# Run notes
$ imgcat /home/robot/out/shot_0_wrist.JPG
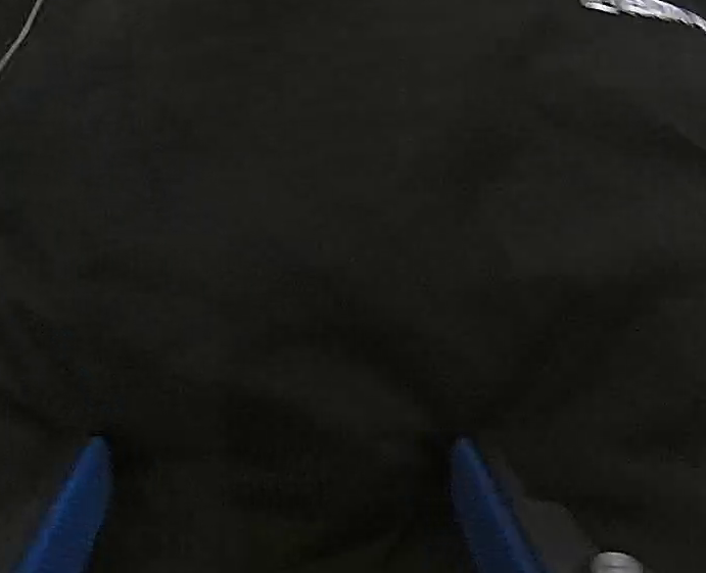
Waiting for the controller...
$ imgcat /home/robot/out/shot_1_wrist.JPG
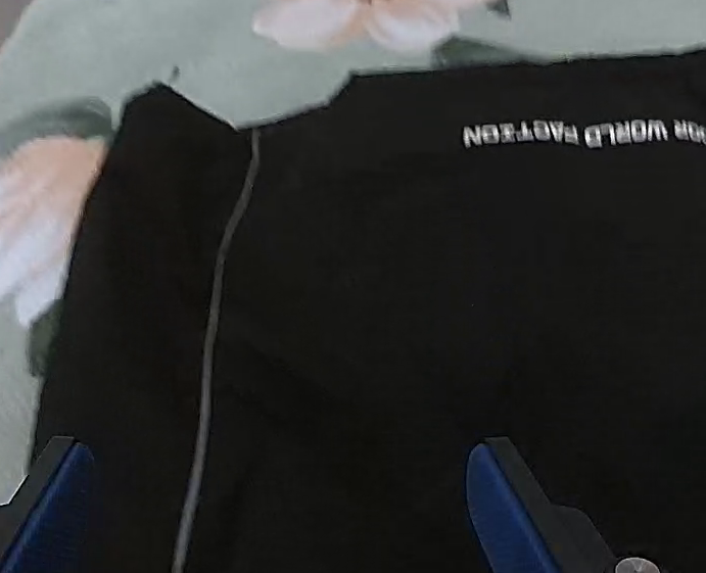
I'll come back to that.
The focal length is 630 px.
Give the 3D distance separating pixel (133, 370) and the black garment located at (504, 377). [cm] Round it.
16
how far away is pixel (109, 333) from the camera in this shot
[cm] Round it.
27
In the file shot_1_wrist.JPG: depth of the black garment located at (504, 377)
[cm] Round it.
26
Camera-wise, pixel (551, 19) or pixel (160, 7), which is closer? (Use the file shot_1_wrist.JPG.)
pixel (551, 19)
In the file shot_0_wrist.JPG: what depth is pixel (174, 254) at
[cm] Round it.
12
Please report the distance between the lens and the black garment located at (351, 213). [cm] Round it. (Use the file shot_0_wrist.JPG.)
13
